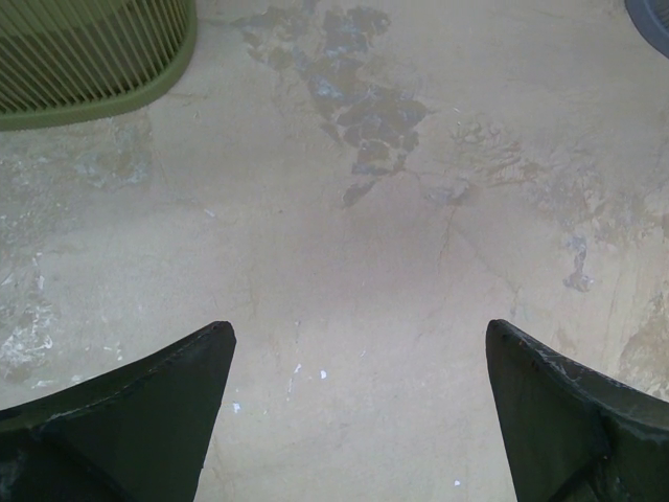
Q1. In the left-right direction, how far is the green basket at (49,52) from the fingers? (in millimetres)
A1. 173 millimetres left.

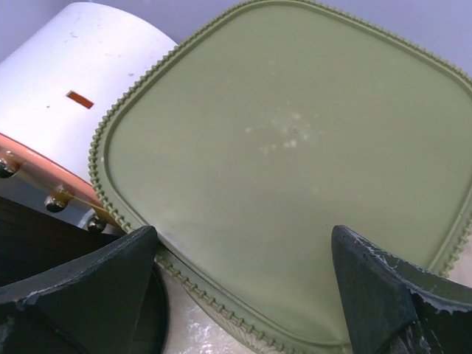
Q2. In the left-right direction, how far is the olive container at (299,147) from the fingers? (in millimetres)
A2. 28 millimetres right.

